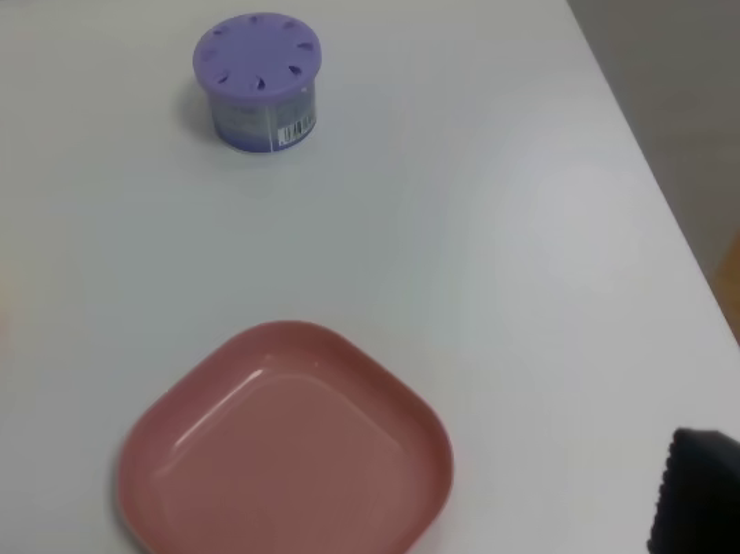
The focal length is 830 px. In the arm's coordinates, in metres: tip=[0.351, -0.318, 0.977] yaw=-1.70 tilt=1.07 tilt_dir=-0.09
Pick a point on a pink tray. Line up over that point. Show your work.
Pink tray: at (286, 473)
Where the gripper would land: below the picture
Offset right in the picture ≈ -0.027 m
Offset up in the picture ≈ 0.124 m
Picture right, in the arm's axes = (cos(yaw), sin(yaw)) = (cos(-1.70), sin(-1.70)) = (-0.129, -0.992)
Picture up, in the arm's axes = (-sin(yaw), cos(yaw)) = (0.992, -0.129)
Move = offset right × picture right + offset up × picture up = -0.027 × (-0.129, -0.992) + 0.124 × (0.992, -0.129) = (0.126, 0.011) m
Target = tip + move = (0.351, -0.318) + (0.126, 0.011) = (0.477, -0.307) m
Distance to move = √(0.126² + 0.011²) = 0.126 m
Lined up before moving (within 0.02 m)? 0.126 ≥ 0.02, so no
